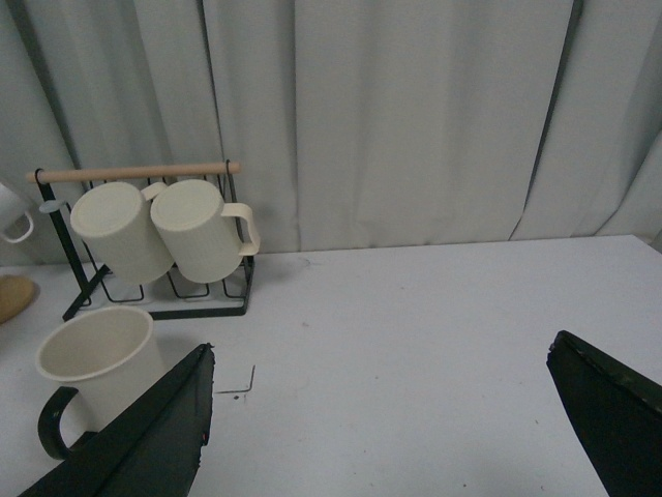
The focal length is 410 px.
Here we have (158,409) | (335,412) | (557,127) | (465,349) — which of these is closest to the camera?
(158,409)

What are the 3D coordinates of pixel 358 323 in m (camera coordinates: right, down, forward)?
(0.033, 0.086, 0.506)

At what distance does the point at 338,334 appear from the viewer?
489 millimetres

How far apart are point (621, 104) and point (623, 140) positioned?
6.6 cm

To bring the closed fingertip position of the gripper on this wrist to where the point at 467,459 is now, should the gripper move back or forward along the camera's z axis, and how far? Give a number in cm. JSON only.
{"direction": "forward", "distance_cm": 25.1}

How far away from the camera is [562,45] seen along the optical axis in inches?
19.05

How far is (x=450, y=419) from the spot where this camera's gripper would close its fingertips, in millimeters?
331

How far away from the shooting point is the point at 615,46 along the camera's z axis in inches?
19.11

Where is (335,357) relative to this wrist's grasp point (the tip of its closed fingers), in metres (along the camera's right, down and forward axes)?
(-0.003, 0.093, 0.357)

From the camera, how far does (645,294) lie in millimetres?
547

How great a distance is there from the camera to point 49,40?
0.459 meters

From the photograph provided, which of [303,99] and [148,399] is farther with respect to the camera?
[303,99]

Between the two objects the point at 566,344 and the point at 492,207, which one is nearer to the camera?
the point at 566,344

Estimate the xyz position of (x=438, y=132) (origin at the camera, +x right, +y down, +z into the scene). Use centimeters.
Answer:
(14.1, -16.1, 54.4)

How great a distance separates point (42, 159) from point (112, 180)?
0.423 ft

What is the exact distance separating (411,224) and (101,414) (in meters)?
0.465

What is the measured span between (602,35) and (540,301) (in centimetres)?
32.7

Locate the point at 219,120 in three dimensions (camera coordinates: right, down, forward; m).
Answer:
(-0.139, -0.165, 0.511)

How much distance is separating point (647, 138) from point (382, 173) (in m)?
0.377

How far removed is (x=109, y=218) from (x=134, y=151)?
0.500 ft

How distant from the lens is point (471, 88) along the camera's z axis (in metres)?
0.515

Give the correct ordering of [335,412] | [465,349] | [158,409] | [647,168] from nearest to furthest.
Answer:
[158,409]
[335,412]
[465,349]
[647,168]

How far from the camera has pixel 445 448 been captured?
0.360 m

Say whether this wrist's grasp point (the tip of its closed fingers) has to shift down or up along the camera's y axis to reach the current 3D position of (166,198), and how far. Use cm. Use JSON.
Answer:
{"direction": "up", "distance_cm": 8.1}

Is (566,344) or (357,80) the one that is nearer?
(566,344)

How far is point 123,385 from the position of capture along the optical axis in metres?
0.338

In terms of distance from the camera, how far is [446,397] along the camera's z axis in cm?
40.9
